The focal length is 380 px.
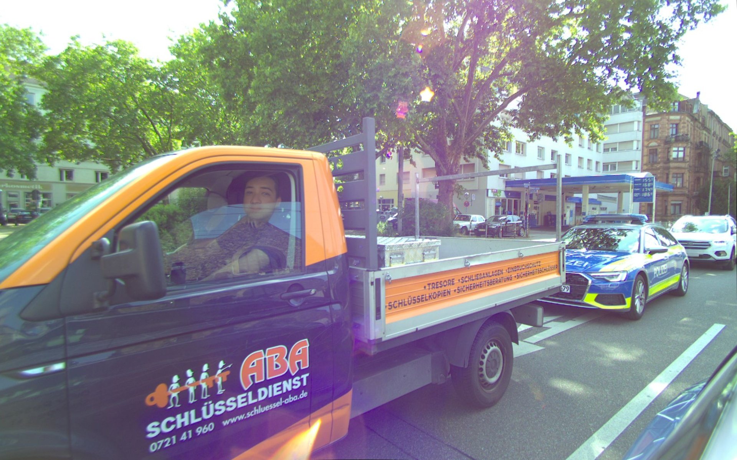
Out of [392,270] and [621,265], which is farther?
[621,265]

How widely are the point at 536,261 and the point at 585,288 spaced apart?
2931mm

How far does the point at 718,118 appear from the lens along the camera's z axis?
6686 cm

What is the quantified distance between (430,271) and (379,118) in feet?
9.18

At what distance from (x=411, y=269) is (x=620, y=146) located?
65185 mm

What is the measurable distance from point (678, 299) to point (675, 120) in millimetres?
61646

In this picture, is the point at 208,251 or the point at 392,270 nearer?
the point at 208,251

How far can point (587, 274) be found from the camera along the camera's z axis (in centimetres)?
569

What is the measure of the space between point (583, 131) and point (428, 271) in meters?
21.3

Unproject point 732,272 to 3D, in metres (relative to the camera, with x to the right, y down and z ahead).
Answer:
(10.30, 1.27, 10.65)

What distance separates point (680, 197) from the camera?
173 ft

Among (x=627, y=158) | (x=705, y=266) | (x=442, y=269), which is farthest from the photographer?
(x=627, y=158)

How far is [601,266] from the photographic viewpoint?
5731mm

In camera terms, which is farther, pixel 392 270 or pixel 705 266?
pixel 705 266

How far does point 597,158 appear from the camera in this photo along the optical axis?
5607cm

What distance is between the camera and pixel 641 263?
5.80 meters

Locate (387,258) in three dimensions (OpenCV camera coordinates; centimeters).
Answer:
(31, 41, 491)

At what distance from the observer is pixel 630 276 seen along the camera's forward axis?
5.64 metres

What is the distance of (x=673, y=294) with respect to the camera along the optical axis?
7.63 meters

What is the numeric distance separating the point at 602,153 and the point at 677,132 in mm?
9009

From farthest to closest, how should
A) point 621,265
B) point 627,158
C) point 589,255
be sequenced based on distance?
point 627,158, point 589,255, point 621,265

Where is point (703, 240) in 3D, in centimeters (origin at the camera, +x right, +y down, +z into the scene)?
(1045, 45, 1173)

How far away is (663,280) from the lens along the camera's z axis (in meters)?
6.61
